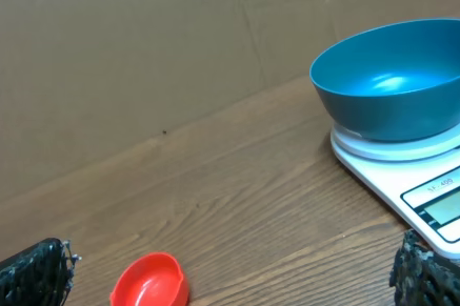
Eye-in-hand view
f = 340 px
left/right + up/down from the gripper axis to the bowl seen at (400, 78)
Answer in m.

right by 0.194m, down by 0.041m

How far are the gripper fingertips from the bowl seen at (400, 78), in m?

0.375m

